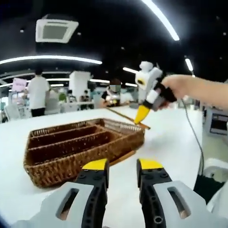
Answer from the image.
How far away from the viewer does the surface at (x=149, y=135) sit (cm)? 39.0 cm
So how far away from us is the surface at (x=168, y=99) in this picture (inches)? 10.9 in
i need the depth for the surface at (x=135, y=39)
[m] 2.258 m
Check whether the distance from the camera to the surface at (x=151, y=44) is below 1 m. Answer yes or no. no
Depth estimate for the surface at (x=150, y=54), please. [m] 2.975 m
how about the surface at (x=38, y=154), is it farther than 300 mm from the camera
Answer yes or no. no
